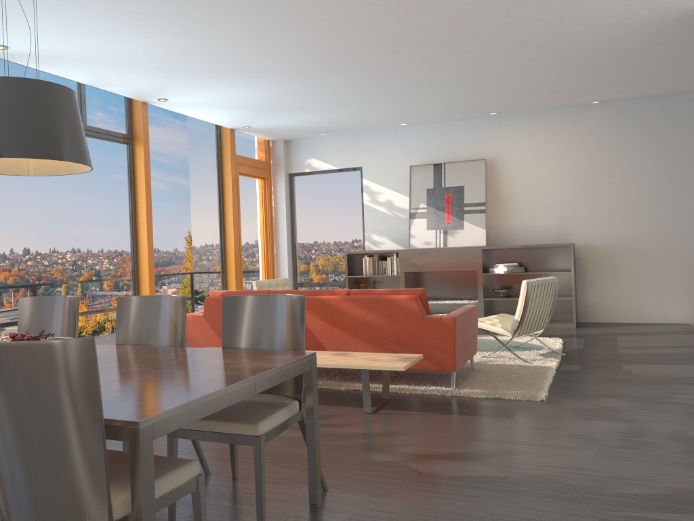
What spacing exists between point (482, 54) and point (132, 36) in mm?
3426

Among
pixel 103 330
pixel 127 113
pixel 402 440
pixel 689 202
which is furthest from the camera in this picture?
pixel 689 202

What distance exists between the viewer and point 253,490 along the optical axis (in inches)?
118

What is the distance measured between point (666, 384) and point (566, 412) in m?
1.24

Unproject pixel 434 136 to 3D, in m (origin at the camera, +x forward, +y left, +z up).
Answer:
(9.59, -1.40, 1.89)

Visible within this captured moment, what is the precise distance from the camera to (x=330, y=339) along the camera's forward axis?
5.10m

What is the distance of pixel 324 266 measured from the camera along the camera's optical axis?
10.5m

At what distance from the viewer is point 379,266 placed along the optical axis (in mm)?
9414

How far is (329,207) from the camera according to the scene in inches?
410

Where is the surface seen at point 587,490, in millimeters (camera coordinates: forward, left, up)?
(2842, -1139, -1113)

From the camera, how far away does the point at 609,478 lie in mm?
2979

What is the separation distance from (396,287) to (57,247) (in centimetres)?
511

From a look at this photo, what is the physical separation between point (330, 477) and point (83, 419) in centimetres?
176

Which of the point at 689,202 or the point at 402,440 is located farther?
the point at 689,202

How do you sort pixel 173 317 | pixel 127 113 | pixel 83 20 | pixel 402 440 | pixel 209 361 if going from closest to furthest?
pixel 209 361
pixel 173 317
pixel 402 440
pixel 83 20
pixel 127 113

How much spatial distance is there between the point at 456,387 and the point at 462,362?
214 mm

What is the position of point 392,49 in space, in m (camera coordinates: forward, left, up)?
(5.93, -0.45, 2.03)

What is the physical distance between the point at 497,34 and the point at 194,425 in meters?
4.61

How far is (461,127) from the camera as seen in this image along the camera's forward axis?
9421mm

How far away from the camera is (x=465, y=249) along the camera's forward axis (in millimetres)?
8752

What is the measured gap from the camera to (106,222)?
7.22m

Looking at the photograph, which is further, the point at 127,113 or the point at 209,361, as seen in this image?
the point at 127,113
